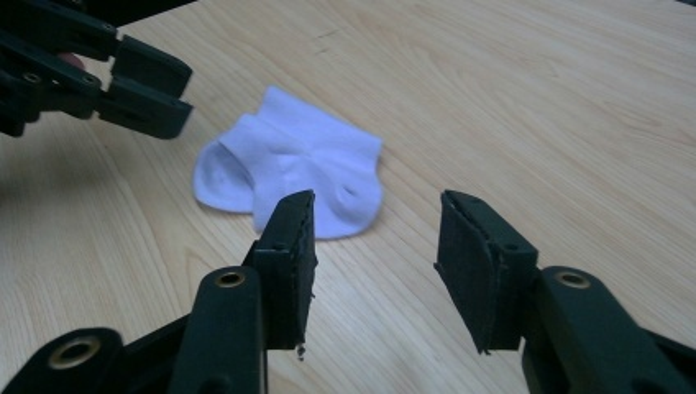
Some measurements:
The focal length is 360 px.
What distance separates point (x=458, y=91) from the camera? (in centimeters) Leave out the unit.
Answer:
26.2
At what distance from the camera does point (x=191, y=163) appear? (in centimeters) Leave out the unit.
Answer:
22.8
Point (x=96, y=265) is how far from the camera? (in centimeters) Leave out the unit.
Answer:
18.5
Give me the depth of point (x=480, y=263). (in centimeters) Leave out the unit.
Answer:
7.8
need distance point (x=402, y=176) to point (x=96, y=265)
(in centimeters) Leave out the unit.
Answer:
17.4
which of point (x=550, y=89) and point (x=673, y=253) does the camera see from farther away
Answer:
point (x=550, y=89)
dist point (x=550, y=89) to point (x=191, y=163)? (in centimeters) Leave out the unit.
Answer:
25.7
Quick one: depth of point (x=402, y=176)? (in centimeters) Leave out the unit.
Answer:
21.5
